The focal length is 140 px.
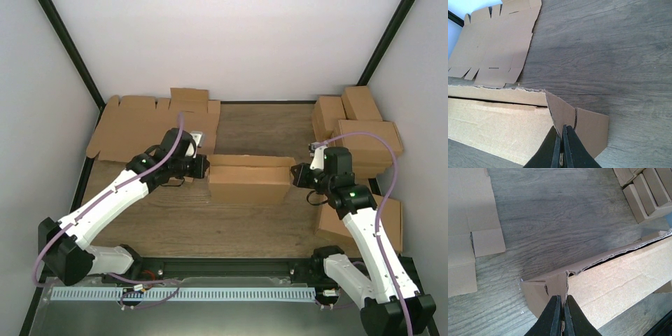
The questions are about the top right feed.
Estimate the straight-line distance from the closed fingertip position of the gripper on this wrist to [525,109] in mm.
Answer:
55

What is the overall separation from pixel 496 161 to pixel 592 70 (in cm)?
35.6

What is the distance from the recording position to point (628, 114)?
26.6 centimetres

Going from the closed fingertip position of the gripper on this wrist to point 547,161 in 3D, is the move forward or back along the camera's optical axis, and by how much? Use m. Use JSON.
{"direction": "back", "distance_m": 0.041}

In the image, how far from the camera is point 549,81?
1.235 ft

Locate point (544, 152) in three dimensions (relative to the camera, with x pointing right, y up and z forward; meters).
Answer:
(-0.007, -0.030, 0.060)

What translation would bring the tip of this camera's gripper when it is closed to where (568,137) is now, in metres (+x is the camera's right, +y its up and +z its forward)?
(0.003, 0.005, -0.020)

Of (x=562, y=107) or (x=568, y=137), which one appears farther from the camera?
(x=562, y=107)

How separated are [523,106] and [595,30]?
0.306 m

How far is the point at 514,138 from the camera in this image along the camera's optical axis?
5.30 inches

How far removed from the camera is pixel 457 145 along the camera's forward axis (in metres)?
0.467

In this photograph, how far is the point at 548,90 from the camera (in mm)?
370

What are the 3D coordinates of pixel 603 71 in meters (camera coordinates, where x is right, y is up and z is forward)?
(0.103, 0.029, 0.316)

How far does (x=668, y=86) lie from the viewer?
25.0 centimetres

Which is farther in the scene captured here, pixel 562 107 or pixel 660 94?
pixel 660 94

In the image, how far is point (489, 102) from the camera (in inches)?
6.49

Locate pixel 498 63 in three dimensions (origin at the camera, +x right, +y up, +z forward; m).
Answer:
(-0.227, 0.075, 0.505)

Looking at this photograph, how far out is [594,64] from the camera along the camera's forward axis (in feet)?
1.089

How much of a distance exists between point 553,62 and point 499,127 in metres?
0.273

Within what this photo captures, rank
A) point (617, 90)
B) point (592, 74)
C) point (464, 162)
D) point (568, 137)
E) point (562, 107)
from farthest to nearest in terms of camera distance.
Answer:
point (464, 162) → point (592, 74) → point (617, 90) → point (562, 107) → point (568, 137)

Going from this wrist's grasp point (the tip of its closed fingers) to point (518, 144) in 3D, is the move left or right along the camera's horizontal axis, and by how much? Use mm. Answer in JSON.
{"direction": "left", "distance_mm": 41}

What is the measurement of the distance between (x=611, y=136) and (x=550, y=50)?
0.934ft

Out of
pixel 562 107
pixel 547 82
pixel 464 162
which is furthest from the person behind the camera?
pixel 464 162

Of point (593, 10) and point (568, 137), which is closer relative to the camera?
point (568, 137)

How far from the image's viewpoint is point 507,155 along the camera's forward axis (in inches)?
5.34

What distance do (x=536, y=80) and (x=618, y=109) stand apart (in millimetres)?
231

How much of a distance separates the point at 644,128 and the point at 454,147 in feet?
1.924
